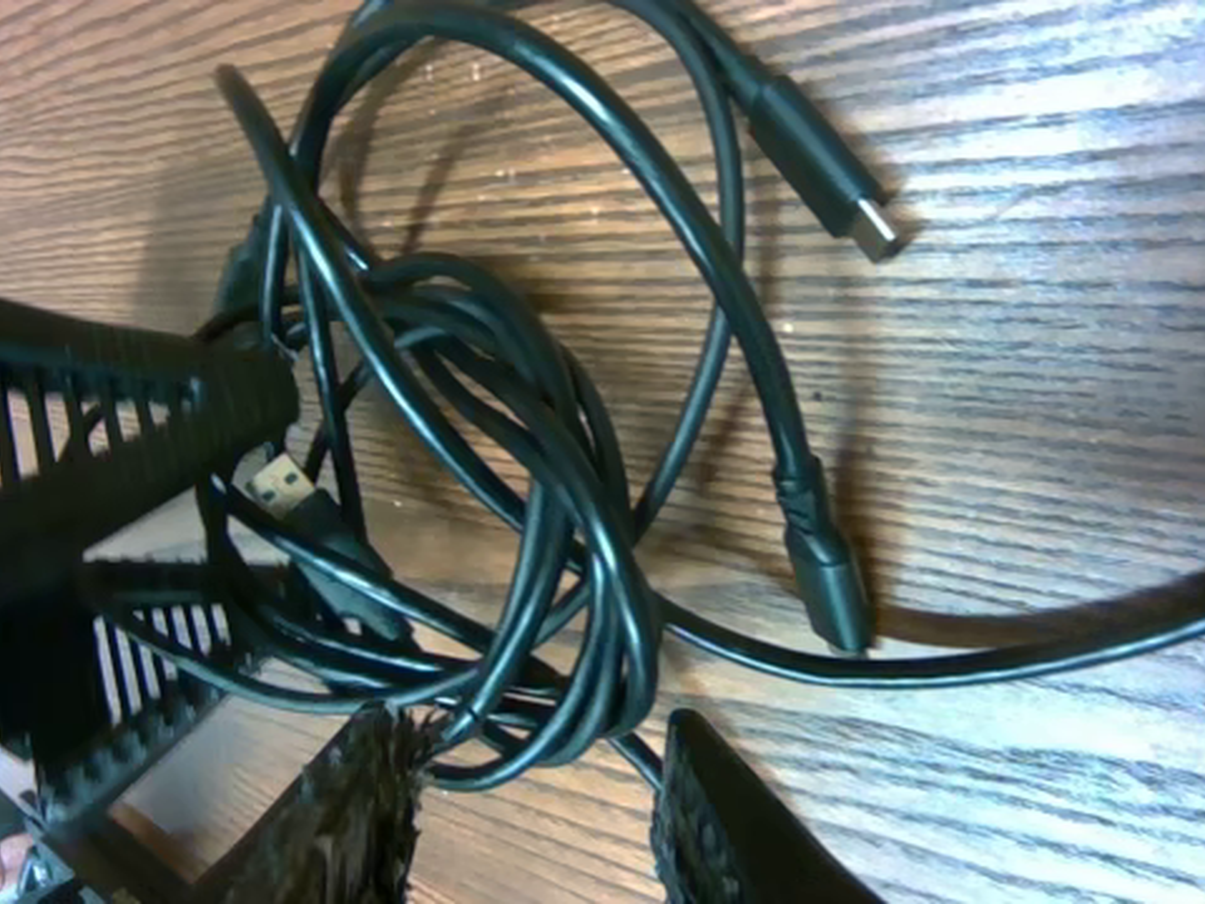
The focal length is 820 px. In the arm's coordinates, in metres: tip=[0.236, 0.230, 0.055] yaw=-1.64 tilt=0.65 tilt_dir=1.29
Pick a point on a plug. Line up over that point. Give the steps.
Plug: at (832, 586)
Going straight down, the gripper lands at: (766, 556)
Error right in the picture ≈ 0.015 m
Error up in the picture ≈ 0.003 m
Picture right, in the arm's axes = (cos(yaw), sin(yaw)) = (cos(-1.64), sin(-1.64)) = (-0.069, -0.998)
Picture up, in the arm's axes = (-sin(yaw), cos(yaw)) = (0.998, -0.069)
Move = error right × picture right + error up × picture up = 0.015 × (-0.069, -0.998) + 0.003 × (0.998, -0.069) = (0.002, -0.015) m
Target = tip + move = (0.236, 0.230) + (0.002, -0.015) = (0.238, 0.215) m
Distance to move = √(0.002² + (-0.015)²) = 0.015 m
Lined up before the move (within 0.02 m)? 0.015 < 0.02, so yes
